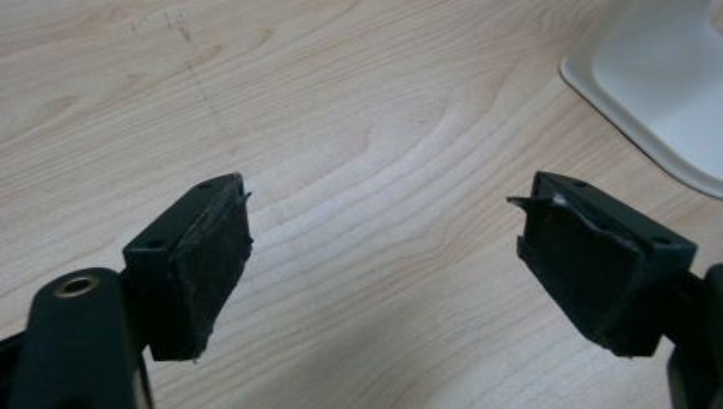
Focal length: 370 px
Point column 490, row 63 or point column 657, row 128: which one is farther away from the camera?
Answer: Point column 490, row 63
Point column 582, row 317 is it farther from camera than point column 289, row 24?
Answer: No
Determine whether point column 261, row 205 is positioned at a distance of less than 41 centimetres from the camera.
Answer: Yes
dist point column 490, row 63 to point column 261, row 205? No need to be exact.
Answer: Approximately 16 centimetres
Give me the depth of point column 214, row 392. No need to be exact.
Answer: Approximately 14 centimetres
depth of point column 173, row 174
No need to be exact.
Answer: Approximately 18 centimetres
